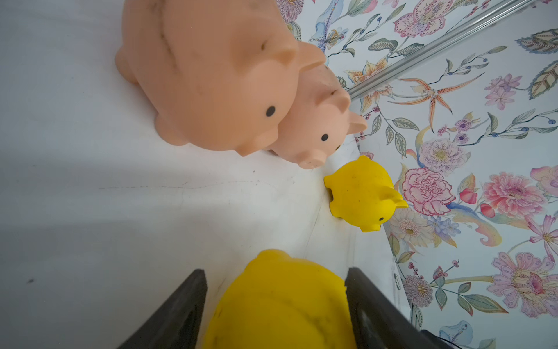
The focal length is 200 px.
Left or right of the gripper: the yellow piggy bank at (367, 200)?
right
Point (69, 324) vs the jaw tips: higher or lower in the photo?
lower
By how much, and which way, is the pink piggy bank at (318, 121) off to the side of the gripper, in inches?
right by 1.6 inches
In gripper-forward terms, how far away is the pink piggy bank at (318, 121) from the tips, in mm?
124 millimeters
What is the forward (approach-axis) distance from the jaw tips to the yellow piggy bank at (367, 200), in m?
0.188 meters
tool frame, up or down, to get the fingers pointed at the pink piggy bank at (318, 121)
up
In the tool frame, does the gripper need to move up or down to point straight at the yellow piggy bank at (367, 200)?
down
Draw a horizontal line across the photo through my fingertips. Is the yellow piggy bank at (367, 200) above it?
yes
